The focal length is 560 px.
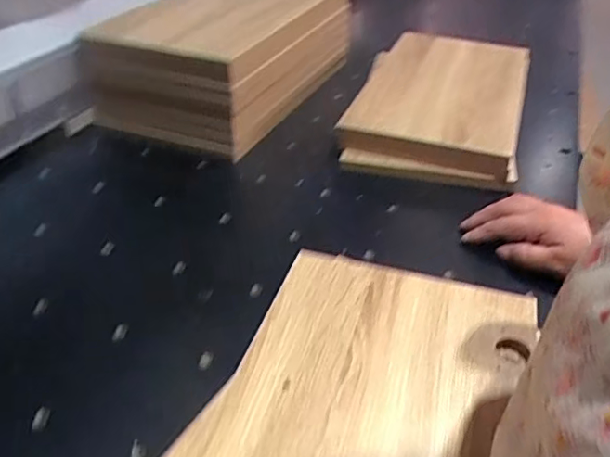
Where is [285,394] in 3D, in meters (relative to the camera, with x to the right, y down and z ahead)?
(-0.012, 0.108, 0.366)

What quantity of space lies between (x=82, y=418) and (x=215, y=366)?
9.4 cm

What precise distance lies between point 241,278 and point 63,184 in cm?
24.8

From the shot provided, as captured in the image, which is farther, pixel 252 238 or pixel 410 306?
pixel 252 238

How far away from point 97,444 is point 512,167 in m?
0.467

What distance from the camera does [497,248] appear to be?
515 mm

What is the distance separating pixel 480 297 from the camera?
1.452 feet

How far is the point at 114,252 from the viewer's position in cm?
52.9

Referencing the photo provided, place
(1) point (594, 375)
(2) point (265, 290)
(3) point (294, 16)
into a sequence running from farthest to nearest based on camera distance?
(3) point (294, 16) > (2) point (265, 290) > (1) point (594, 375)

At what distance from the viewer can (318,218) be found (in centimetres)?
57.2

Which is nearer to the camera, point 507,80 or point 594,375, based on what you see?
point 594,375

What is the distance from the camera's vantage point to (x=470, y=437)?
0.336 metres

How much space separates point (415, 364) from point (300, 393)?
0.083 m

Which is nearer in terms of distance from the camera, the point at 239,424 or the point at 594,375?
the point at 594,375

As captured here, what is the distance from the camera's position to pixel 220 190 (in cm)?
59.3

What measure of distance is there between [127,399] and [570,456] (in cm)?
30.4

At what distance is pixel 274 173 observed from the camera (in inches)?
24.76

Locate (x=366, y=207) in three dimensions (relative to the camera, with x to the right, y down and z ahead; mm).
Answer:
(64, -22, 585)

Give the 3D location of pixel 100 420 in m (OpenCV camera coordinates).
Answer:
(-0.138, 0.130, 0.391)

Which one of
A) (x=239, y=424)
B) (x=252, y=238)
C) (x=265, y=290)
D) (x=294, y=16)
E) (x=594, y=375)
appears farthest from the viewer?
(x=294, y=16)

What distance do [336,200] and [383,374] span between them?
0.250 meters

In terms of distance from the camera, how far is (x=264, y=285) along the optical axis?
1.603 feet

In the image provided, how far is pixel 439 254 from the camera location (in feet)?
1.725
